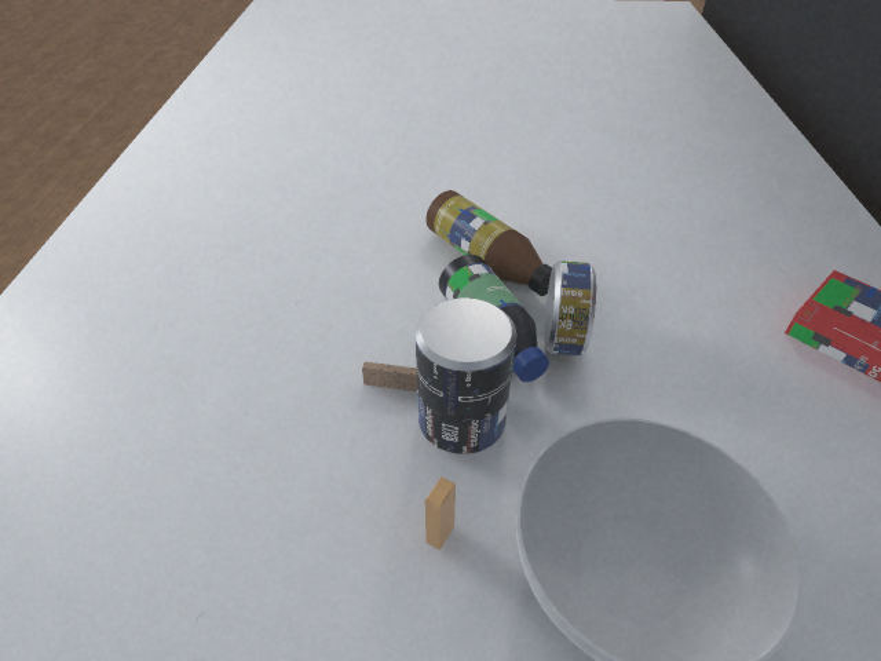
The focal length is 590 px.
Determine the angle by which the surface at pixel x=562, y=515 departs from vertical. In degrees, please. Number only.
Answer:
54
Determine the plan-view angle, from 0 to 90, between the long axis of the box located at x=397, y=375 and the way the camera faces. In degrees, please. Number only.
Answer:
80
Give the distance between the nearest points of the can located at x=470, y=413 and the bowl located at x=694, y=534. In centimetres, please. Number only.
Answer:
5.1
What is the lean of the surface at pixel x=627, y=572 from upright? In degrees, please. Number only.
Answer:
90
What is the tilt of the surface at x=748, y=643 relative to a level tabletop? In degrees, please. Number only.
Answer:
57
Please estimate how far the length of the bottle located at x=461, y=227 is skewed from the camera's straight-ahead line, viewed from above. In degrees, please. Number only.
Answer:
39
